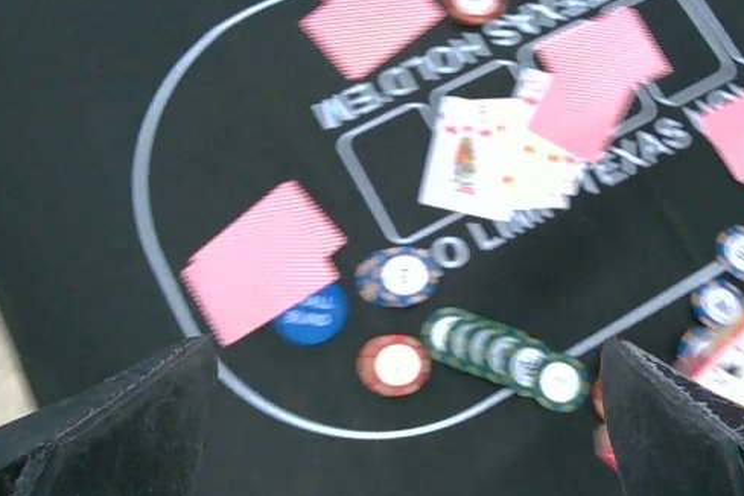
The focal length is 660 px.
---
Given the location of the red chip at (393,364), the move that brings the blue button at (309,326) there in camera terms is 0.058 m right, 0.023 m down and 0.013 m back.
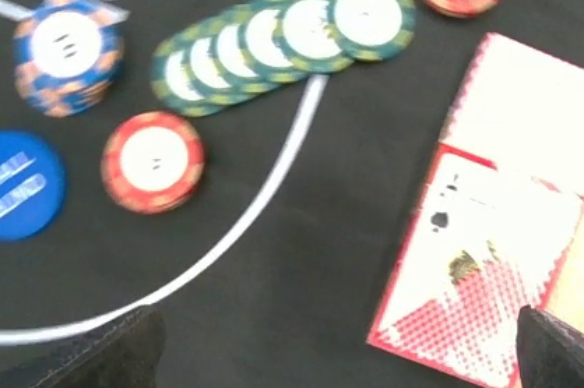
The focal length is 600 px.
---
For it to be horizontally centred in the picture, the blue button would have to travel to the right.
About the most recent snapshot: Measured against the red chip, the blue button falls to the left in the image.
